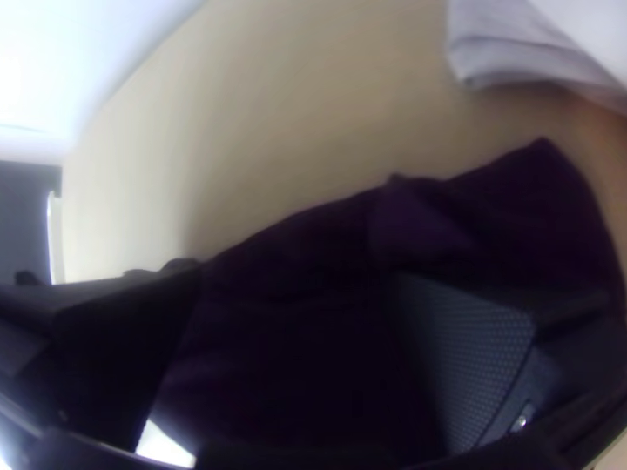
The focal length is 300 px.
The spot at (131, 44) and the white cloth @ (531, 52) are 27.5 inches apart.
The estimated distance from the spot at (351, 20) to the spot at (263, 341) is 7.1 inches.
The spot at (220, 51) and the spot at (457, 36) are 7.2 inches apart.
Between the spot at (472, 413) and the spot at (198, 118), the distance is 9.9 inches.
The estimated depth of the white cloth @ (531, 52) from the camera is 3.1 inches.
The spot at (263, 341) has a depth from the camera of 5.3 inches.
